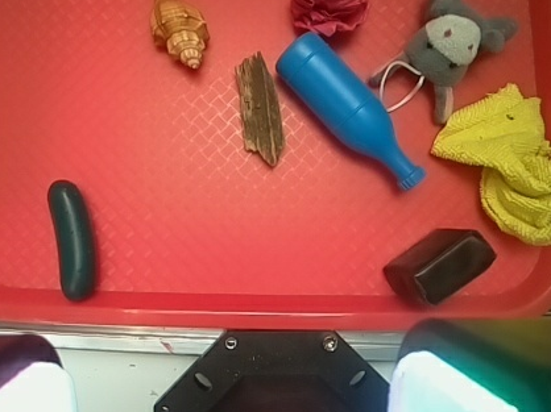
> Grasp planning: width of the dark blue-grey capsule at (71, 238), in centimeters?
2.3 cm
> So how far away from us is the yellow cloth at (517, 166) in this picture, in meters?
0.243 m
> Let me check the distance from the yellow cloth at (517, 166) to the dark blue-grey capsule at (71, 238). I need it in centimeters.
26.5 cm
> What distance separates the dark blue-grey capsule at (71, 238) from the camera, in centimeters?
26.1 cm
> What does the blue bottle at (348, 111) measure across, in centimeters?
3.3 cm
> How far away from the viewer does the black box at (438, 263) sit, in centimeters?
23.2 cm
